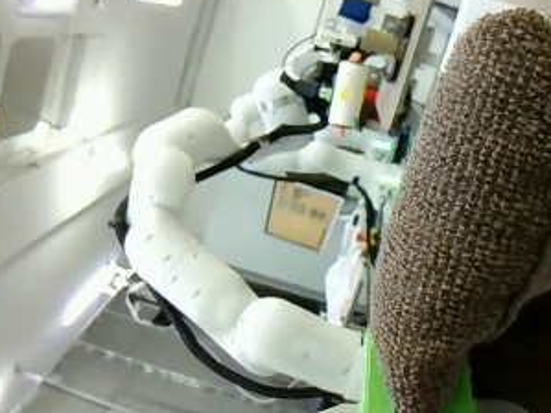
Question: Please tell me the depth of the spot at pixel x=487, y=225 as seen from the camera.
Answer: 4.0 inches, roughly.

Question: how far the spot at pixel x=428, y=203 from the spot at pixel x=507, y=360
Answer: roughly 1.9 inches

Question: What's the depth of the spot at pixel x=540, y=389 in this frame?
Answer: Looks like 5.2 inches.

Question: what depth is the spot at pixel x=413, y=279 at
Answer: Its depth is about 4.3 inches.

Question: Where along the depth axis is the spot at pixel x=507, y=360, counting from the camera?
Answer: About 5.2 inches from the camera.

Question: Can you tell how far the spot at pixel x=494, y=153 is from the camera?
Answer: Its depth is about 3.9 inches.

